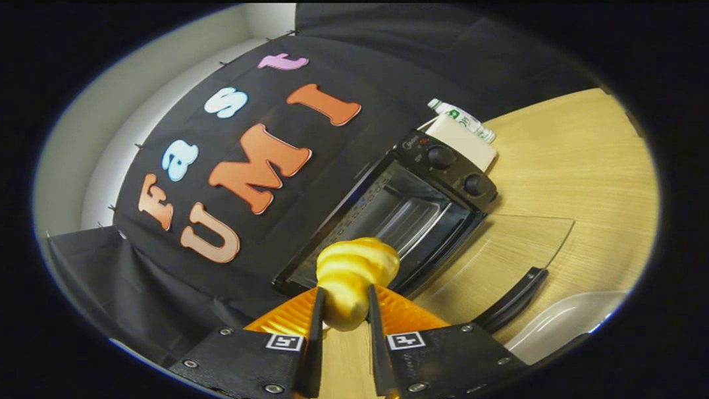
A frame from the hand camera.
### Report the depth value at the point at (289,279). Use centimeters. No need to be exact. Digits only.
29

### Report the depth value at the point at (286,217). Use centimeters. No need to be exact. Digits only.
80

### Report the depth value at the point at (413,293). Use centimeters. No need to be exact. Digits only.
29

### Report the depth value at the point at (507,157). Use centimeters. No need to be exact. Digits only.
31

